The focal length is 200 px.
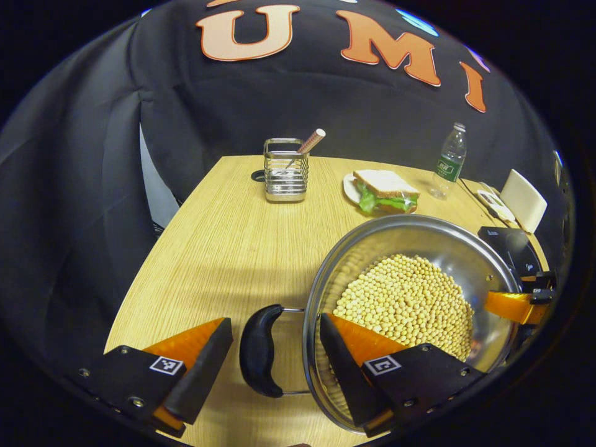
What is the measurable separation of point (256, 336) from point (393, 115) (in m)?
0.694

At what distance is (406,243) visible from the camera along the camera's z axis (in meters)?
0.214

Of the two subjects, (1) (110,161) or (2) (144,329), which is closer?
(2) (144,329)

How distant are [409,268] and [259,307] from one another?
0.179 metres

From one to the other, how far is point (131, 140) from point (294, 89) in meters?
0.531

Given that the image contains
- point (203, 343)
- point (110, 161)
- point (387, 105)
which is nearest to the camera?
point (203, 343)

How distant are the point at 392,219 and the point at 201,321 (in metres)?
0.225

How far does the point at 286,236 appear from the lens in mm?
269

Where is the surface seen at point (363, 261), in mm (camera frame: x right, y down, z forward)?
(70, 45, 199)

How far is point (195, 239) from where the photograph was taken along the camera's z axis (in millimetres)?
246

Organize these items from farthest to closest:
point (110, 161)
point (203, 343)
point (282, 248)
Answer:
1. point (110, 161)
2. point (282, 248)
3. point (203, 343)

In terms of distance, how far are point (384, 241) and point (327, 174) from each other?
291 mm

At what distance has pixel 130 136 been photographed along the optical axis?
0.394 meters

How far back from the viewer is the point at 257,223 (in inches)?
11.35

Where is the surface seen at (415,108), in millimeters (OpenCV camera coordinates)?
(398, -419, 456)

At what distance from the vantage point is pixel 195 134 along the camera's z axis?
544 mm

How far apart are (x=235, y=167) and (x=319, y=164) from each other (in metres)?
0.218

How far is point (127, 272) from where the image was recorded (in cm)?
45.4

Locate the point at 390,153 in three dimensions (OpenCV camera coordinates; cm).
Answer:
(32.5, -27.0, 59.6)

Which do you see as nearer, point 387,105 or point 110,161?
point 110,161

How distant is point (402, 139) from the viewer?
54.9 centimetres

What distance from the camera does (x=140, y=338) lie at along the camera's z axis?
117 millimetres

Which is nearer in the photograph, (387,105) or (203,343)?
(203,343)
